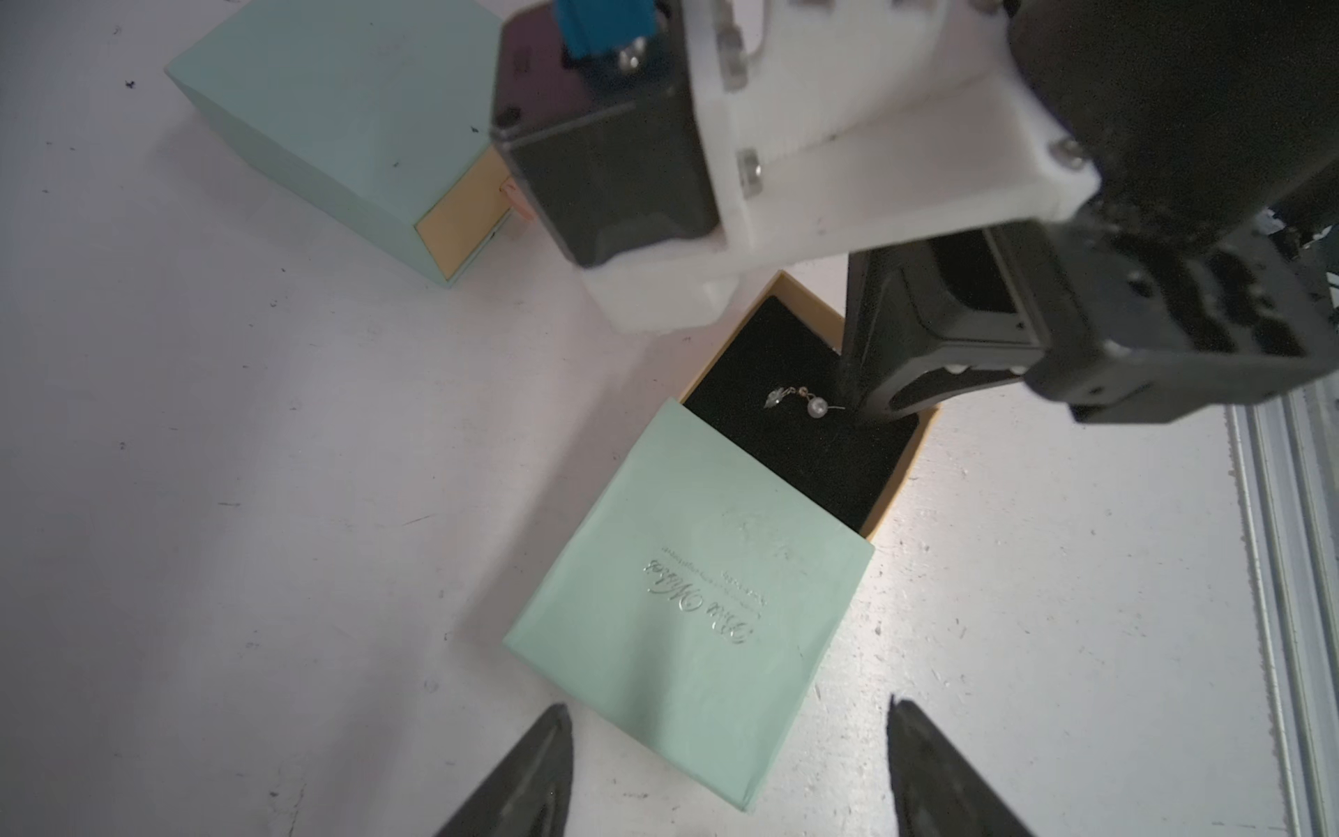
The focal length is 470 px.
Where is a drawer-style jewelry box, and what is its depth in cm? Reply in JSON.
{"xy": [696, 616], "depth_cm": 15.0}
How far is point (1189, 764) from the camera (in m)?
0.211
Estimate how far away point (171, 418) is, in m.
0.165
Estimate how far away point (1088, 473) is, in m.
0.235
